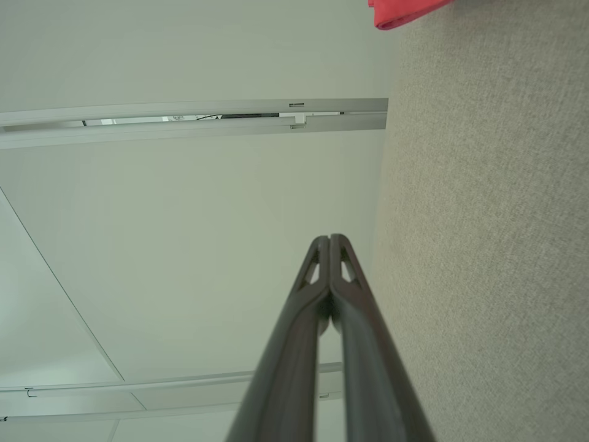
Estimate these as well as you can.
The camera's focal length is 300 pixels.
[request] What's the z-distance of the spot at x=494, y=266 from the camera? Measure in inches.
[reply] Roughly 7.3 inches.
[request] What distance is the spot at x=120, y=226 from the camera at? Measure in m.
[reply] 0.878 metres from the camera.
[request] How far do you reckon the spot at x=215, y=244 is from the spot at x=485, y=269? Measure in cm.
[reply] It comes to 80.4 centimetres.
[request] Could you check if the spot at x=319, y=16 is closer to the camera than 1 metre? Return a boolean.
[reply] true
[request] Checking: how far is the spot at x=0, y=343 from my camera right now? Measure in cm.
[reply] About 113.3 centimetres from the camera.
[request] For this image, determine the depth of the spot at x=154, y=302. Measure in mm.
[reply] It's 1036 millimetres away.
